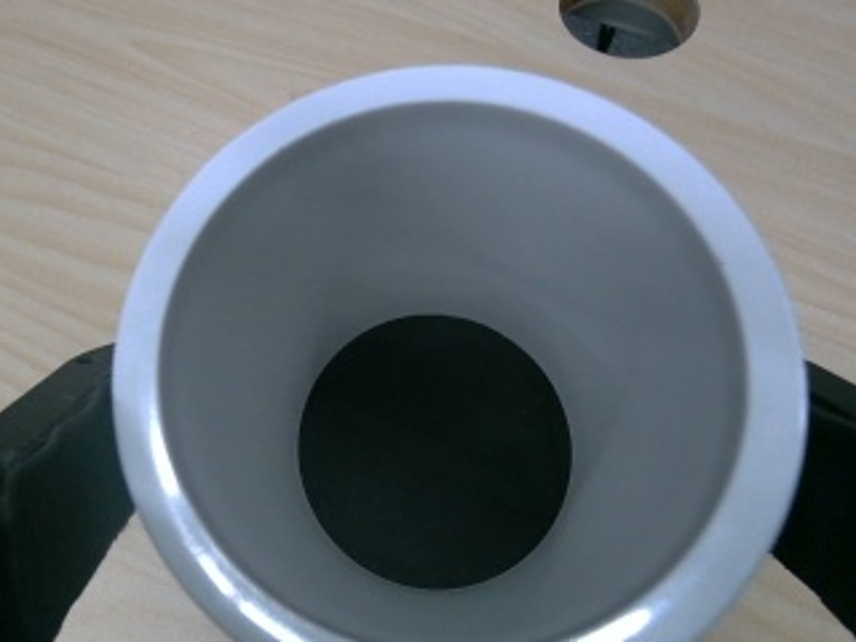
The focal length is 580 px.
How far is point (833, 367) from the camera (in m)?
0.16
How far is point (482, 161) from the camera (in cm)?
8.5
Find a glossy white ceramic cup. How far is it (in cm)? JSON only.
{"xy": [581, 266], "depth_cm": 9.1}
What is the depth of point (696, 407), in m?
0.07
